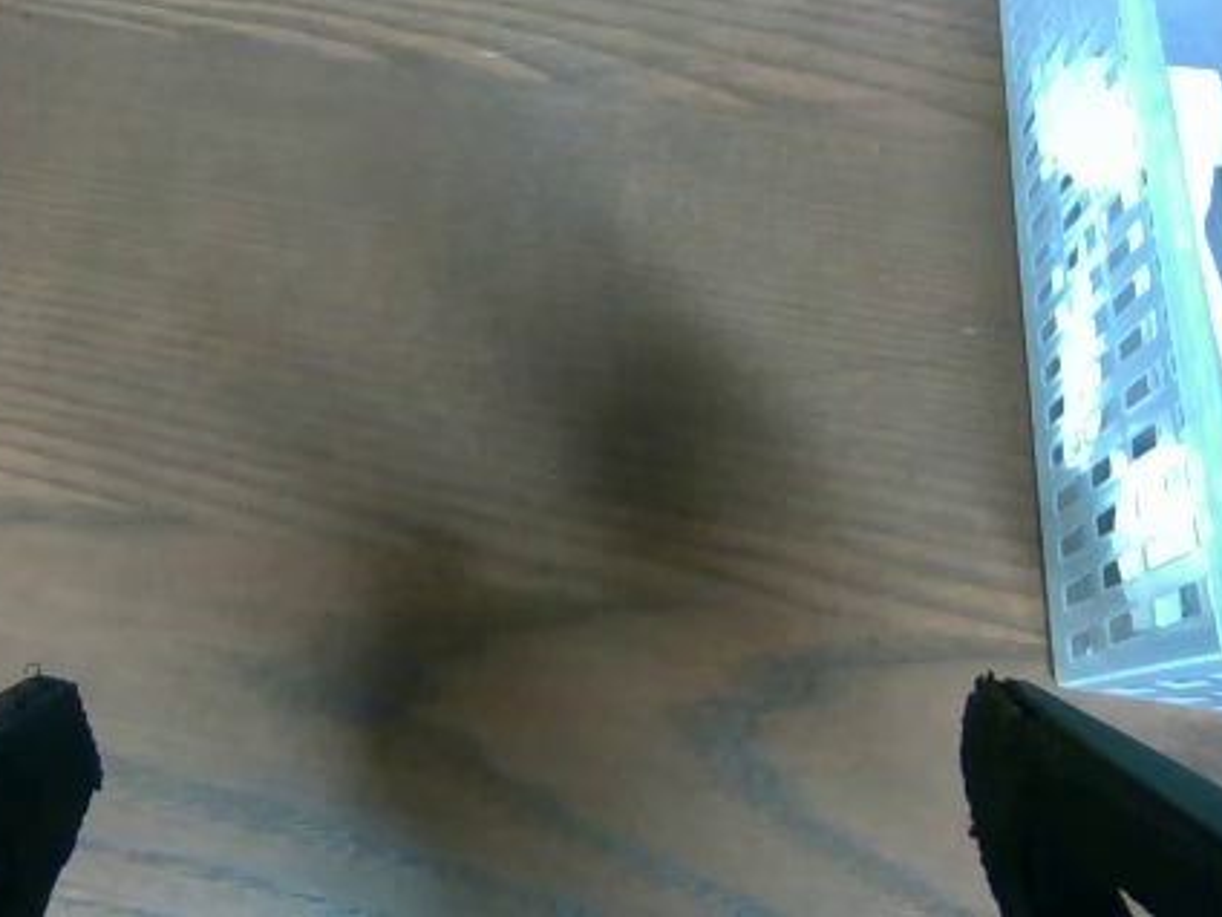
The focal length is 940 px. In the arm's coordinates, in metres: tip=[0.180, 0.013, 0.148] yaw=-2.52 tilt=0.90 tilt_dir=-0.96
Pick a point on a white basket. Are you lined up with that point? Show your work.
White basket: at (1087, 399)
Spot straight below the gripper: (503, 801)
Gap right in the image ~ 0.155 m
Gap up in the image ~ 0.098 m
Image right, in the arm's axes = (cos(yaw), sin(yaw)) = (cos(-2.52), sin(-2.52)) = (-0.813, -0.582)
Image up, in the arm's axes = (-sin(yaw), cos(yaw)) = (0.582, -0.813)
Move = gap right * image right + gap up * image up = 0.155 * (-0.813, -0.582) + 0.098 * (0.582, -0.813) = (-0.069, -0.170) m
Goal = tip + move = (0.180, 0.013) + (-0.069, -0.170) = (0.111, -0.157) m
Distance to move = sqrt((-0.069)**2 + (-0.170)**2) = 0.183 m
Lined up (within 0.02 m)? 0.183 >= 0.02, so no
